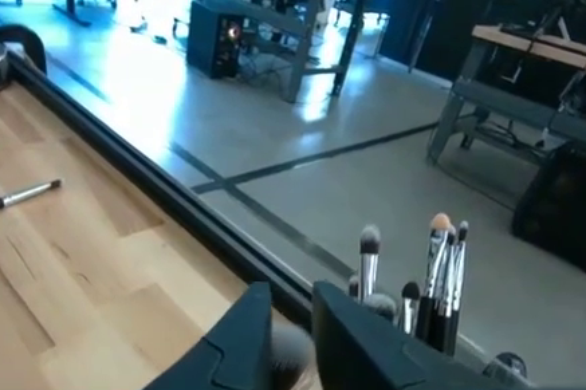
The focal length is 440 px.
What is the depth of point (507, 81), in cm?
243.7
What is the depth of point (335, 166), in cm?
248.8
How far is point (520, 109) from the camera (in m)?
2.307
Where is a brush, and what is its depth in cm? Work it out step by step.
Location: (369, 240)
Edges: (367, 295), (370, 226)
Size in pixels = sqrt((370 - 367)^2 + (295 - 226)^2) = 69 px
Physical size: about 2.6 cm
Distance = focal length * physical size / size in pixels = 440 * 2.6 / 69 = 16.6 cm
